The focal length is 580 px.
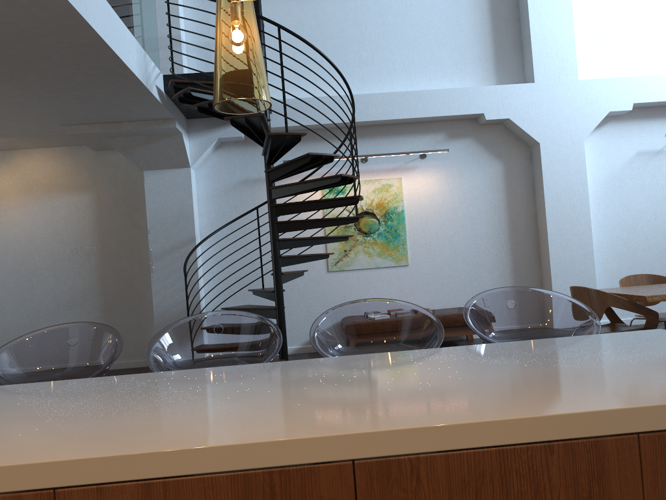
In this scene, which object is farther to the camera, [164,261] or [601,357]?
[164,261]

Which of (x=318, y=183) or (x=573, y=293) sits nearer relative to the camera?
(x=573, y=293)

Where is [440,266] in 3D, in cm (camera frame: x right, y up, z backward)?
(147, -23, -785)

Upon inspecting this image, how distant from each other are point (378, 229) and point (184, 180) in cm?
264

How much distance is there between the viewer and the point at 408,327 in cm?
243

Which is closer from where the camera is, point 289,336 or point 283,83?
point 283,83

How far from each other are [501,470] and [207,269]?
6.90m

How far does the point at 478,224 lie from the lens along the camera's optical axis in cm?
789

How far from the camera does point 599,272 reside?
26.1 feet

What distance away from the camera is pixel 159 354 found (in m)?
2.27

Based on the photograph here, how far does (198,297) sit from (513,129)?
4.77 m

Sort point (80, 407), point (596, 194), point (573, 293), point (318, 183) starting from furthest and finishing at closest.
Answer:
point (596, 194) → point (318, 183) → point (573, 293) → point (80, 407)

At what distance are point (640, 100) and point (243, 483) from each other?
8.28 metres

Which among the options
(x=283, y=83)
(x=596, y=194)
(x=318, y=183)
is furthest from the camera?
(x=596, y=194)

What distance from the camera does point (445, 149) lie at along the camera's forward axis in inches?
300

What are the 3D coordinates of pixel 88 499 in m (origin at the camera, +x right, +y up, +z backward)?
(-0.46, -0.47, -1.08)

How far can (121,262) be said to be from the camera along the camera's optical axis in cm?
766

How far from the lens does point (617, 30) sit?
8.05m

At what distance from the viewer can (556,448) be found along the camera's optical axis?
1120 mm

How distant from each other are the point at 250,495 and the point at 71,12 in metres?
3.80

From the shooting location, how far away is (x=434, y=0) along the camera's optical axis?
7.94m

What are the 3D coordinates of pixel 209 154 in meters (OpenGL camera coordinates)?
(-1.65, 1.27, -7.70)

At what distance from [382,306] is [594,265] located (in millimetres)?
6092
